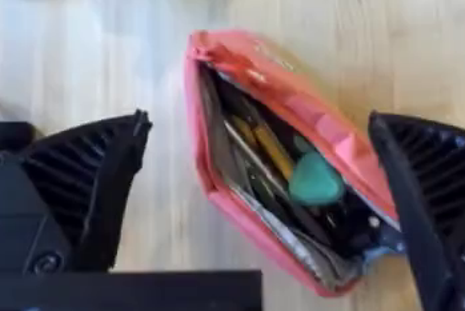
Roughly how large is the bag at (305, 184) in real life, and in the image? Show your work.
Real size ≈ 19.4 cm
Edges: (185, 71), (379, 254)
Size in pixels = √((379 − 185)² + (254 − 71)²) = 267 px
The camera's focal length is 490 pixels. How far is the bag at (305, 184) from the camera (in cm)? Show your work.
Depth = focal length × real size / size in pixels = 490 × 19.4 / 267 = 35.6 cm
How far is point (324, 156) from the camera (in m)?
0.365
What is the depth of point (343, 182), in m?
0.364
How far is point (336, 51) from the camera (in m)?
0.416
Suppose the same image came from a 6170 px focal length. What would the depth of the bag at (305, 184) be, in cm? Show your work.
Depth = focal length × real size / size in pixels = 6170 × 19.4 / 267 = 448.3 cm
